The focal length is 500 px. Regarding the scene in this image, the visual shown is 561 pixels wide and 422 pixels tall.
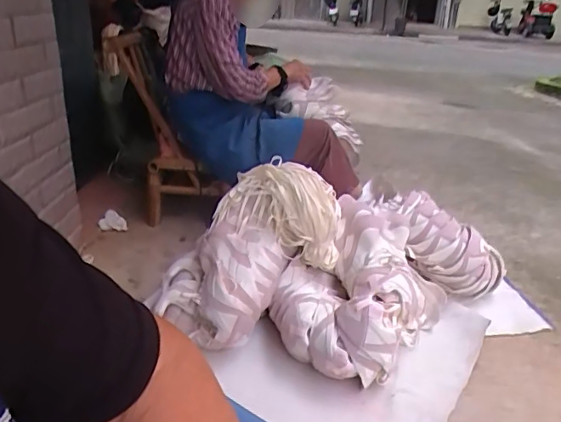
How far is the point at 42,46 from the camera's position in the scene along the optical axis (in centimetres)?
112.5

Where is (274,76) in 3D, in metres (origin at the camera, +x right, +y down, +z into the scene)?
(-0.018, -0.389, 1.438)

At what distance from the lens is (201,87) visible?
1.402 meters

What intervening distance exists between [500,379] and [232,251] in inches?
26.08

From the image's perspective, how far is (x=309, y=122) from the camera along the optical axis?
1.514 metres

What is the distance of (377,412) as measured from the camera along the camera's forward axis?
1.016m

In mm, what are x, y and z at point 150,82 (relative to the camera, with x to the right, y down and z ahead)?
(-406, -398, 1551)

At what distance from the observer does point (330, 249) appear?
112.1cm

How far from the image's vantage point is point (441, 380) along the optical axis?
110.0 centimetres

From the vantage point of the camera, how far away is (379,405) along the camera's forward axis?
1028 mm

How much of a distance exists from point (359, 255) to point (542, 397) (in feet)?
1.628

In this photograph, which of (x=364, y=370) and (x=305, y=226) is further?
(x=305, y=226)

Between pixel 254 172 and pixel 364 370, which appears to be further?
pixel 254 172

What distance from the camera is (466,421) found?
1006mm

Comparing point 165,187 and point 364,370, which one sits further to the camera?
point 165,187

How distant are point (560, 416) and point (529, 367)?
12.7cm

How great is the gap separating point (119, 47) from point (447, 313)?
3.701 ft

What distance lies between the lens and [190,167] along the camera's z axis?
1530 millimetres

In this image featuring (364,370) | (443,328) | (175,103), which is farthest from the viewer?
(175,103)

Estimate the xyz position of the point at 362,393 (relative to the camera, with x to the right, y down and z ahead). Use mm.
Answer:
(173, 384, 1050)

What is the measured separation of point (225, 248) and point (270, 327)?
9.97 inches

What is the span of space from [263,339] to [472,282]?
1.910ft

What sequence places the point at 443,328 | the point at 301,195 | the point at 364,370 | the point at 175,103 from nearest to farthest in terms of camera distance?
1. the point at 364,370
2. the point at 301,195
3. the point at 443,328
4. the point at 175,103
